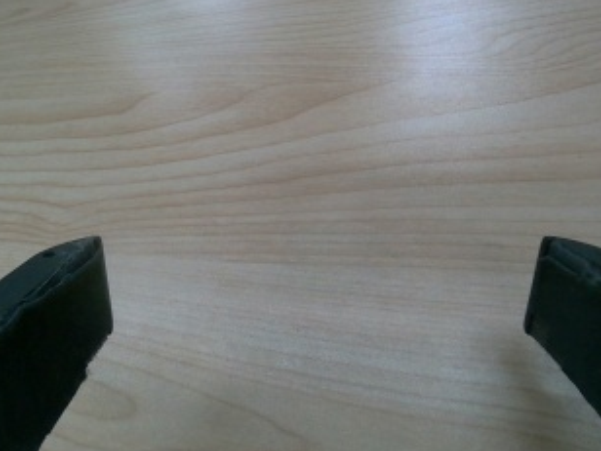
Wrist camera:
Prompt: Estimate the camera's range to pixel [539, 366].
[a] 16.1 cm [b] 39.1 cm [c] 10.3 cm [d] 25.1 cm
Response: [c]

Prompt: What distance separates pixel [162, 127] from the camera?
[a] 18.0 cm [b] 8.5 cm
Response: [a]

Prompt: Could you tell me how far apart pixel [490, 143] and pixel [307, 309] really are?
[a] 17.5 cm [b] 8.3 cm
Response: [b]

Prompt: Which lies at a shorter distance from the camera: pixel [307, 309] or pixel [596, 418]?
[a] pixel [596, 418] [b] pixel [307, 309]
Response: [a]

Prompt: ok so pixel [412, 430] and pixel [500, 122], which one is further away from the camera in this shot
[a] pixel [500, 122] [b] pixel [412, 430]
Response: [a]

